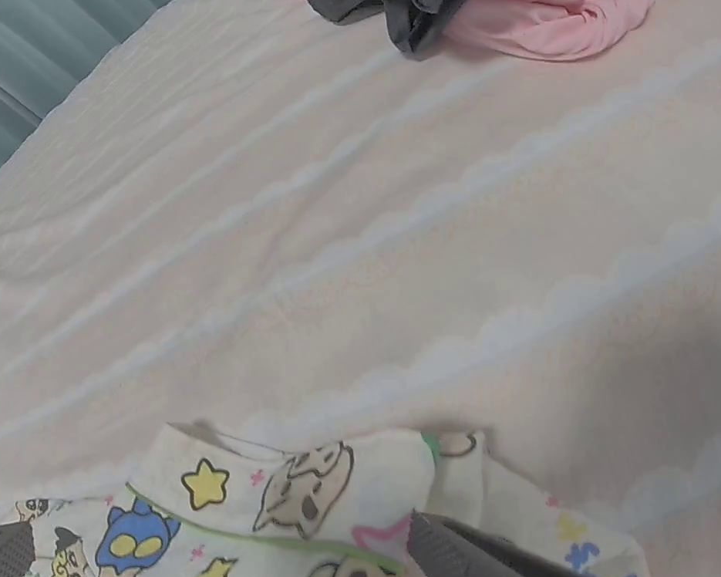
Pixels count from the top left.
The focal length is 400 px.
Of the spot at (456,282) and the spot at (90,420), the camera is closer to the spot at (456,282).
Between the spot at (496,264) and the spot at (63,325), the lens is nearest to the spot at (496,264).
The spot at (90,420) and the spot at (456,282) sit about 245 millimeters from each other.
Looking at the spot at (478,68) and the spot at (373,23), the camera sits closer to the spot at (478,68).
